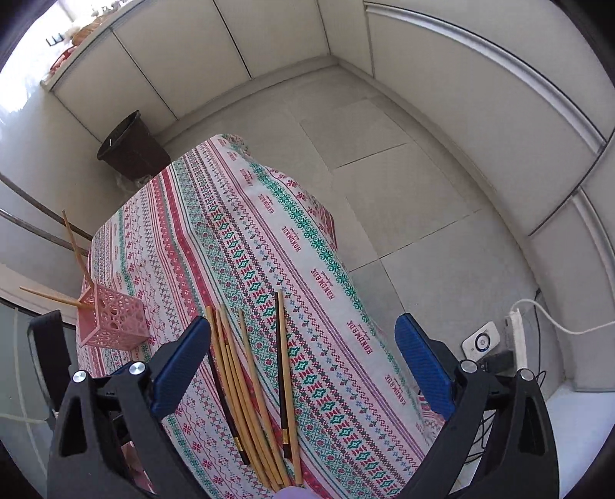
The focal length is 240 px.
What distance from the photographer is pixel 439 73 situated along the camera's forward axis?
1.220ft

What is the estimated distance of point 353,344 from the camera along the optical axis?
22.0 centimetres

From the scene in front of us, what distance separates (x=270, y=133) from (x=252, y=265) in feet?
2.186

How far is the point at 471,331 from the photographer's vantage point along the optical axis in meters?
0.394

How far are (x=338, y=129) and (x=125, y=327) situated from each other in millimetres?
772

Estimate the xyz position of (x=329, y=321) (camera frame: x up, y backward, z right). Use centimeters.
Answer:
(-7.0, -23.7, 2.7)

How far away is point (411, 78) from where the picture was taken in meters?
0.484

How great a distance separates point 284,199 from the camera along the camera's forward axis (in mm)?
315

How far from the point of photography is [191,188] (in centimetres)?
36.6

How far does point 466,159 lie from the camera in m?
0.482

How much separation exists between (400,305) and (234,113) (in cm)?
101.7

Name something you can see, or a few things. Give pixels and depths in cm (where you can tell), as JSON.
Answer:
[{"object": "cloth-covered table", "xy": [231, 230], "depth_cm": 31.6}, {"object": "dark bin", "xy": [131, 148], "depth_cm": 65.9}, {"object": "holder", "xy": [112, 323], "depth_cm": 22.4}, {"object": "white cable", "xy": [555, 323]}]

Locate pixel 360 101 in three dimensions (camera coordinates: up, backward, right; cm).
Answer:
(57.3, -74.1, 21.4)

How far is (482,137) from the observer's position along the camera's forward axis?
374 millimetres

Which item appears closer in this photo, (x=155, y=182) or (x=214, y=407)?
(x=214, y=407)

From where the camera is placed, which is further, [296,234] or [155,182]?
[155,182]

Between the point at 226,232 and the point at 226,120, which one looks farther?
the point at 226,120

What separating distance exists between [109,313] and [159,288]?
3.71 inches
